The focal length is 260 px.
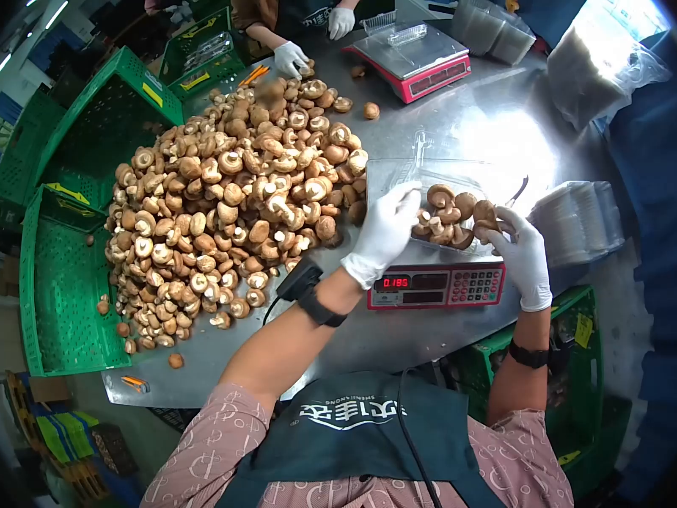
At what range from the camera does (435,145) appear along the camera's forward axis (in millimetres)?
602

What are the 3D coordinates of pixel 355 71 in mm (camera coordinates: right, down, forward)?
(53, -557, 653)

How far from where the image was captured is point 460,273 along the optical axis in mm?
486

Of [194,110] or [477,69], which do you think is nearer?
[477,69]

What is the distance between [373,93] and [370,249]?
23.63 inches

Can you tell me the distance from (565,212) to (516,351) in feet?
1.002

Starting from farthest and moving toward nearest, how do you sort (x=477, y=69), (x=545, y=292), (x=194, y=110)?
(x=194, y=110) > (x=477, y=69) > (x=545, y=292)

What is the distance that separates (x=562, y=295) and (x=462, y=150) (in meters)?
0.475

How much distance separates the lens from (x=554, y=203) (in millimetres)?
403

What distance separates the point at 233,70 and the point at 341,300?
94.6 centimetres

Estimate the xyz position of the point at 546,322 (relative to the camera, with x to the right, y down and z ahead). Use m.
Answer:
(0.300, 0.102, 0.276)

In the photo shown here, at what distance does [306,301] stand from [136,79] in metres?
0.838

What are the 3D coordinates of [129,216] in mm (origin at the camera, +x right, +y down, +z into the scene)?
(-481, -81, 451)

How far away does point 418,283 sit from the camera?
0.499 meters

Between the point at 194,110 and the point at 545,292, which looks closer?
the point at 545,292

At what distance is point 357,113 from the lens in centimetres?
66.6

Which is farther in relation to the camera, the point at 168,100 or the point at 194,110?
the point at 194,110

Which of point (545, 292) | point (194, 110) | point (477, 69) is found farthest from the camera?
point (194, 110)

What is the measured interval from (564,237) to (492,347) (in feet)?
0.923

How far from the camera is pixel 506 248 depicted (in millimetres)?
323

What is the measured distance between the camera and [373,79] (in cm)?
67.7

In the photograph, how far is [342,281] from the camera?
1.058ft

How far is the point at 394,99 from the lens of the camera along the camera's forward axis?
0.660 meters
